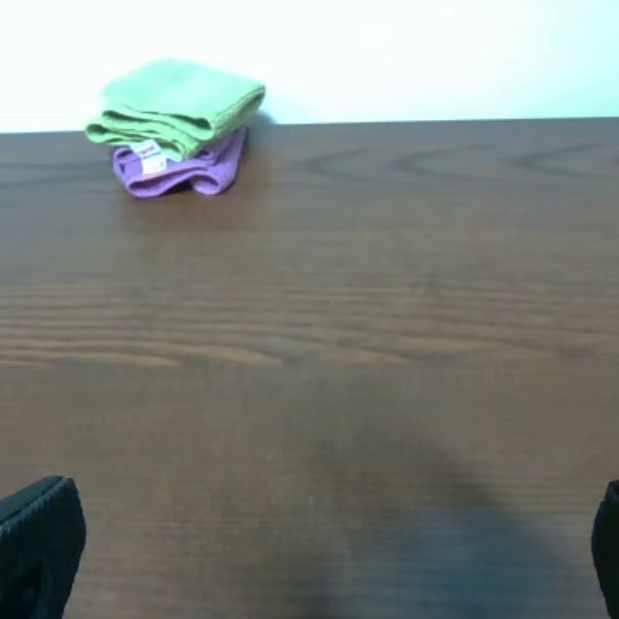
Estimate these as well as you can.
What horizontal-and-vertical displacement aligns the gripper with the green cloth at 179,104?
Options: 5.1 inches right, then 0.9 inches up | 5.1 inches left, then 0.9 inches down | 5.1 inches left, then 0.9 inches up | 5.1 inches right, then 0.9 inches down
5.1 inches left, then 0.9 inches up
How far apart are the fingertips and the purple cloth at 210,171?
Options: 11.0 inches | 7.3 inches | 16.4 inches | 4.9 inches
16.4 inches
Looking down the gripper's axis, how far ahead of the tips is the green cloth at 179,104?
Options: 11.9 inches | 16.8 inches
16.8 inches
